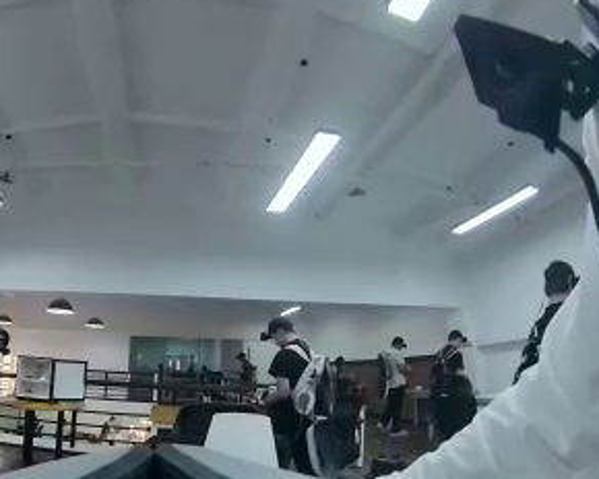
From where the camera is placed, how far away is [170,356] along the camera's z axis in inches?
199.89

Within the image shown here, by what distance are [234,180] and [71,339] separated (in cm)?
430.5

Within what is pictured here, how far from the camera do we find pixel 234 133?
3479 millimetres

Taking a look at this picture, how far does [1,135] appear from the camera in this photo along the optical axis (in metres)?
2.422

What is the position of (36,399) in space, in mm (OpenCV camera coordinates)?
(-2498, 1600, 2070)

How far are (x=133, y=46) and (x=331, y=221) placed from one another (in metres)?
3.633

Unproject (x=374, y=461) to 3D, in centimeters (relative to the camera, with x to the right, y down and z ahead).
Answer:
(27.0, 61.8, 83.6)

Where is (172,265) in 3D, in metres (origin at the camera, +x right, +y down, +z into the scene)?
(-1.617, 0.312, 3.864)

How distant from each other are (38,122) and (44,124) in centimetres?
7.5

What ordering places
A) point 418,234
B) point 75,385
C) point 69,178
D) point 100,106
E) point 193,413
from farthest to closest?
point 418,234 → point 69,178 → point 100,106 → point 75,385 → point 193,413

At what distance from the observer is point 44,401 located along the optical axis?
206.7 cm

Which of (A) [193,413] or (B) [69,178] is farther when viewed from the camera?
(B) [69,178]

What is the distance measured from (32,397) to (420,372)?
6.143 metres

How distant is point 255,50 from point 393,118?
1.516 metres

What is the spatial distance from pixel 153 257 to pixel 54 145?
191.3 cm

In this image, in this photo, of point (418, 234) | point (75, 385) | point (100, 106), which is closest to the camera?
point (75, 385)

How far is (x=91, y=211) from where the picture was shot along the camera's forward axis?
3679 millimetres

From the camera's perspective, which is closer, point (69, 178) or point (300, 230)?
point (69, 178)

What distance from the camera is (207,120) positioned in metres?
3.291

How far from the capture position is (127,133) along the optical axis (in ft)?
10.255

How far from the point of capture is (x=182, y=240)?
405.7cm

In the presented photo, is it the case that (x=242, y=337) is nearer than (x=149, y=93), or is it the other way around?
(x=149, y=93)

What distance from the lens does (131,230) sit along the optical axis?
381.5 cm
